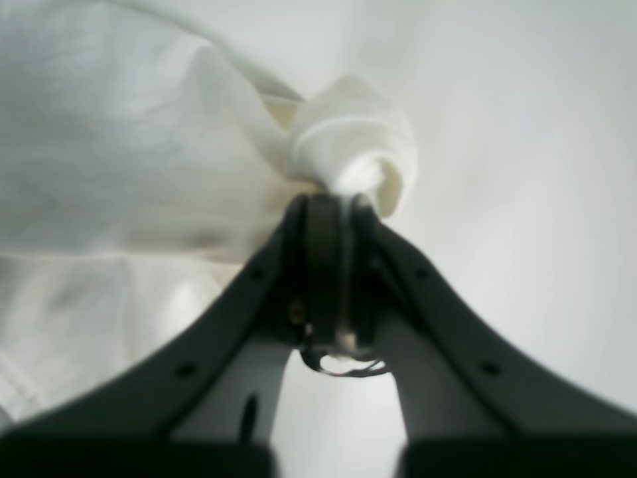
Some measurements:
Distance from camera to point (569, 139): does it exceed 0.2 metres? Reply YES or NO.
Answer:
YES
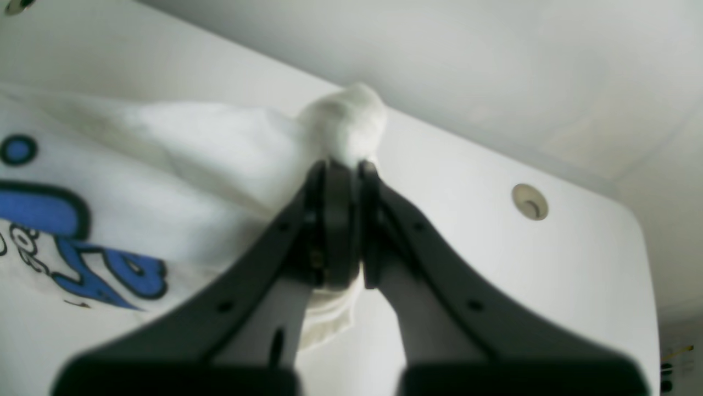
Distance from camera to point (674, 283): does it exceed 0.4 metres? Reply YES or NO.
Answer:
YES
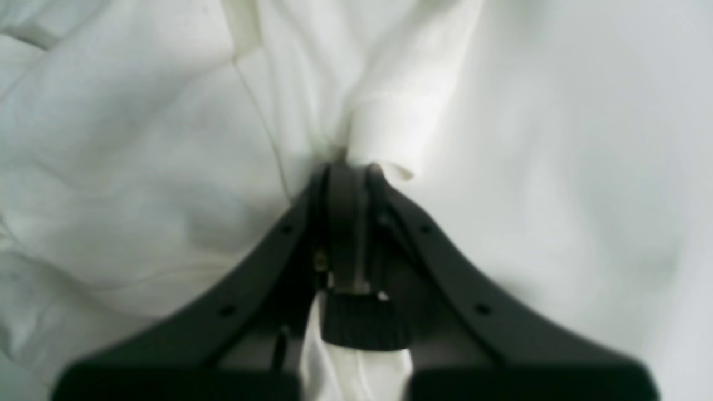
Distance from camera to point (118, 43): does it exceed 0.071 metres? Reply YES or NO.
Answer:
YES
